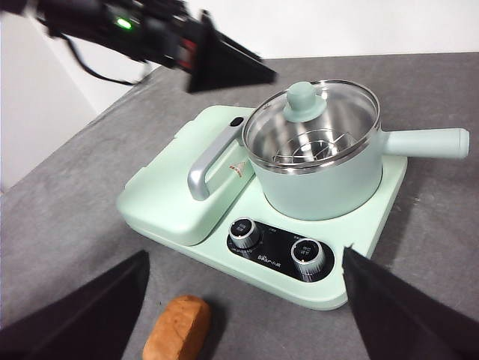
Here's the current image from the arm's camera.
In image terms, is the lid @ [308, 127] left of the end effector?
No.

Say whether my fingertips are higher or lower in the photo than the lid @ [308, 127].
Lower.

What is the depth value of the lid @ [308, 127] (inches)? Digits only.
15.0

